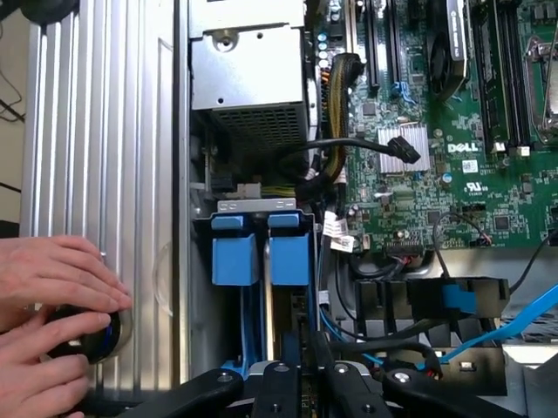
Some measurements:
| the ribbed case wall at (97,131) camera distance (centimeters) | 39 |
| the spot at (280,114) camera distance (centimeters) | 21 |
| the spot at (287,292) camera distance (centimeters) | 19 |
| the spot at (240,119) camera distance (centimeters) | 21 |
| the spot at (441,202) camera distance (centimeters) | 32 |
